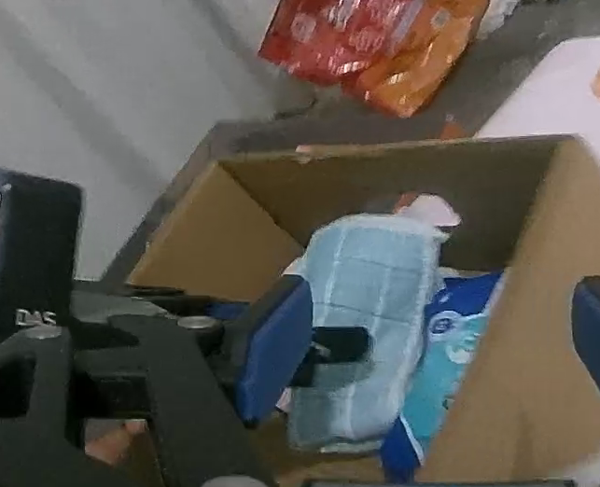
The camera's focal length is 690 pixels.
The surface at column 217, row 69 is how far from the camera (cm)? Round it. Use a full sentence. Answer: Looking through the camera, the surface at column 217, row 69 is about 169 cm away.
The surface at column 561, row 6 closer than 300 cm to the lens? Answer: Yes
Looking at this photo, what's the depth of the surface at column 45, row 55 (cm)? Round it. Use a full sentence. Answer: Seen from the camera, the surface at column 45, row 55 lies at a depth of 139 cm.
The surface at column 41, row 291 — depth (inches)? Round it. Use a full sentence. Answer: The surface at column 41, row 291 has a depth from the camera of 10 in.
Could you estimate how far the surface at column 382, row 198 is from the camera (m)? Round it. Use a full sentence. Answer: The distance between the lens and the surface at column 382, row 198 is 0.42 m.
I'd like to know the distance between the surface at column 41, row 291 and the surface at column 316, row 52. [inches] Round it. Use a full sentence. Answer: Taking depth into account, the surface at column 41, row 291 and the surface at column 316, row 52 are 53 in apart.
